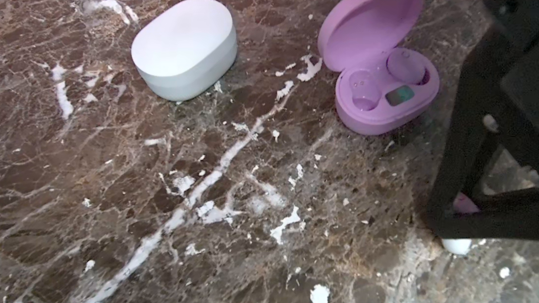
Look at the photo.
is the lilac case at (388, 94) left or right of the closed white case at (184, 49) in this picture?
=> Right.
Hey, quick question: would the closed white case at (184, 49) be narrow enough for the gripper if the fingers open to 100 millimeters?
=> Yes.
